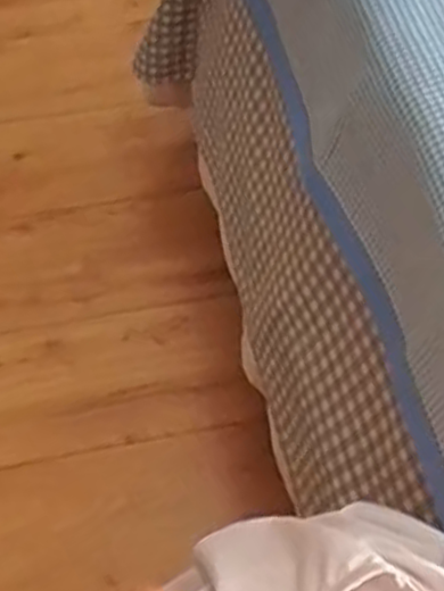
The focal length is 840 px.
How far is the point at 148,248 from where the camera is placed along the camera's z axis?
3.348ft

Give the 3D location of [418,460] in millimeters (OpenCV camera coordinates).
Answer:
(124, 104, 540)

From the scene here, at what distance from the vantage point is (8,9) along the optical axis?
3.744 feet

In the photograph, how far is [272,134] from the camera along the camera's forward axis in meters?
0.701

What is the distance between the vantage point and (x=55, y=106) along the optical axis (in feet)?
3.732

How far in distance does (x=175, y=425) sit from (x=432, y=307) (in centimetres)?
47.0

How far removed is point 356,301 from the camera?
1.970 ft

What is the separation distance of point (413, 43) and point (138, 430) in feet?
1.790

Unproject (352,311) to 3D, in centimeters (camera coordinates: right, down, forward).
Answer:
(9.3, 1.2, 60.5)

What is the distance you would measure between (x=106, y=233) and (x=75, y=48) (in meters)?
0.294

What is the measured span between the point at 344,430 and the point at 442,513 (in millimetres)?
113

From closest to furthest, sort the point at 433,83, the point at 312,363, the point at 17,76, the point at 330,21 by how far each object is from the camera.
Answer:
1. the point at 433,83
2. the point at 330,21
3. the point at 312,363
4. the point at 17,76

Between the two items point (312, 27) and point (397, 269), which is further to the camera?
point (312, 27)

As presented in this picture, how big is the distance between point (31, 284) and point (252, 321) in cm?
33.5

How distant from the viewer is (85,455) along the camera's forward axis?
0.909 meters

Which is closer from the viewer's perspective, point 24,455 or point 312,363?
point 312,363

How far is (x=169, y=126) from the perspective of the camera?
1082mm

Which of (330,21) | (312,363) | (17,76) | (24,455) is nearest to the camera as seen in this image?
(330,21)

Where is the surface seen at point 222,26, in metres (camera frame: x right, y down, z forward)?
(0.000, -0.245, 0.755)

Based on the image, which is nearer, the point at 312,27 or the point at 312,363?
the point at 312,27

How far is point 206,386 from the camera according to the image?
3.070 feet

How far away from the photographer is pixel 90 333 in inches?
37.94

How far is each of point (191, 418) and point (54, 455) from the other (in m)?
0.154
